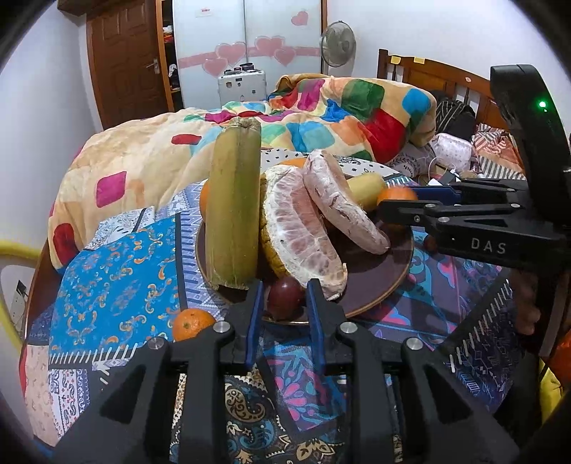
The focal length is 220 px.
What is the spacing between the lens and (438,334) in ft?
0.403

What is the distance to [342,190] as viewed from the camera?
0.153 m

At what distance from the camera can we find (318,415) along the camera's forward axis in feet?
0.312

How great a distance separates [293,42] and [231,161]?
86.79 inches

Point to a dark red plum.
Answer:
(284, 297)

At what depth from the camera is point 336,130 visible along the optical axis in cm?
53.5

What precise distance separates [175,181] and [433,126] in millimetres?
809

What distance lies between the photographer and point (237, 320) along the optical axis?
0.082m

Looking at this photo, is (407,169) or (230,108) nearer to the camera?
(407,169)

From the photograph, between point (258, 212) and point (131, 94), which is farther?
point (131, 94)

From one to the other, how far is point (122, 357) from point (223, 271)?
12.2cm

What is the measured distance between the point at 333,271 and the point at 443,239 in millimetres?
76

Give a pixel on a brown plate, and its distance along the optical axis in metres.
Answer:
(378,282), 0.146 metres

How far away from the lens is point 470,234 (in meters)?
0.079

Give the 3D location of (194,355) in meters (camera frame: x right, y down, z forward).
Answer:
(-0.030, 0.041, 0.058)

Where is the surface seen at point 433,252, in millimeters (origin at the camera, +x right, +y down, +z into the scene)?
(148, 22, 183)

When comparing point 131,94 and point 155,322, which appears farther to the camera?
point 131,94

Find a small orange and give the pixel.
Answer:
(191, 323)

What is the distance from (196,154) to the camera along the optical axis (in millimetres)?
404

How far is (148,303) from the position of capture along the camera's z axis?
15.9 centimetres
